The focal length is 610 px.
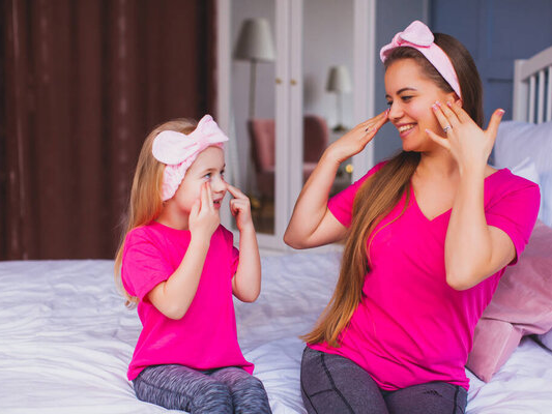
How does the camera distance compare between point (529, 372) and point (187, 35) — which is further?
point (187, 35)

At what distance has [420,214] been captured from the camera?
111 centimetres

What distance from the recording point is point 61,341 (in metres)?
1.36

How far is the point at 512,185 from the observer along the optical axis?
1072mm

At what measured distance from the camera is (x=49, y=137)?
3377 mm

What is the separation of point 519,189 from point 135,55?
283 cm

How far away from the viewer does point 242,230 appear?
1205mm

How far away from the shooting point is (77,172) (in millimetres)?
3442

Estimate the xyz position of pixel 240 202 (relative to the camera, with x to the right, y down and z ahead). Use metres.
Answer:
(-0.07, -0.01, 1.21)

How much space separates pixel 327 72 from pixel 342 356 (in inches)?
90.1

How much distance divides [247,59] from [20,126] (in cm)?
131

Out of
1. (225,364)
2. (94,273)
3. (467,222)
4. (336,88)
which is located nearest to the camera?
(467,222)

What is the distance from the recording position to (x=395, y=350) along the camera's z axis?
3.46 ft

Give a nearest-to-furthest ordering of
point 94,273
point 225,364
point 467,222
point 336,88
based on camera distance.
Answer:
point 467,222
point 225,364
point 94,273
point 336,88

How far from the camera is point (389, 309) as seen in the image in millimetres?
1085

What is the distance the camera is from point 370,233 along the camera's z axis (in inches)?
45.1

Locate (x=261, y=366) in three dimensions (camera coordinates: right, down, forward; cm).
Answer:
(-3, 33, 124)

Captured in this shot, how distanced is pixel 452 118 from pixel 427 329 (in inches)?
14.3

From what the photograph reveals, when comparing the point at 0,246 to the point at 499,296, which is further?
the point at 0,246

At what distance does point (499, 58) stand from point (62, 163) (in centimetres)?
237

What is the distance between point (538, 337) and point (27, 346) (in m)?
1.10

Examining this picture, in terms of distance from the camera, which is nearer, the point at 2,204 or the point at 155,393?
the point at 155,393

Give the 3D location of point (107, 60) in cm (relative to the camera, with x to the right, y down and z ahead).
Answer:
(-95, -82, 343)
